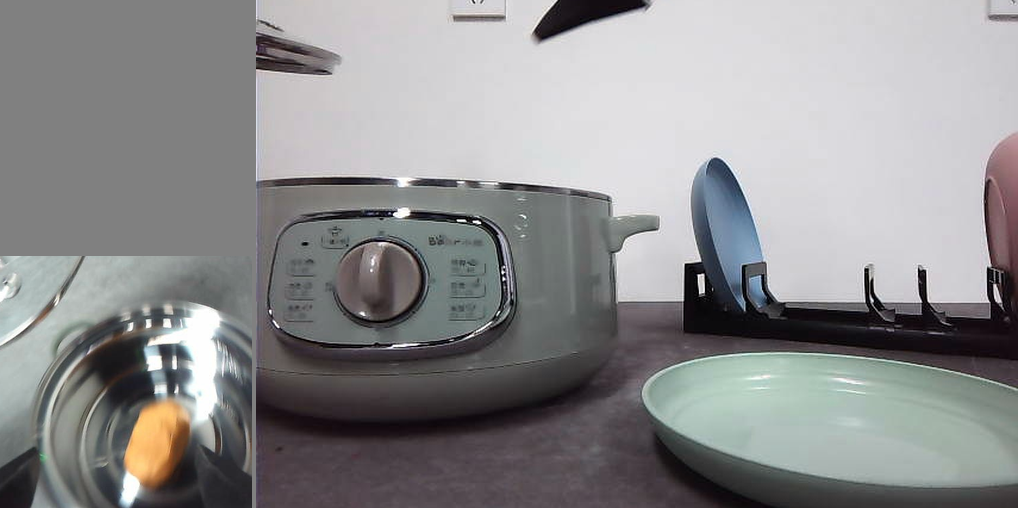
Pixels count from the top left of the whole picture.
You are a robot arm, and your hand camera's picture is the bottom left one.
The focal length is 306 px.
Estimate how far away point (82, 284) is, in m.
0.576
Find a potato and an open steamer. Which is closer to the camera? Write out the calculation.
Potato: at (158, 441), depth ≈ 29.6 cm
Open steamer: at (91, 418), depth ≈ 38.5 cm
Comparison: 29.6 < 38.5
Answer: potato
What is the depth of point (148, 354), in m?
0.366
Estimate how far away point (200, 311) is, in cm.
30.0
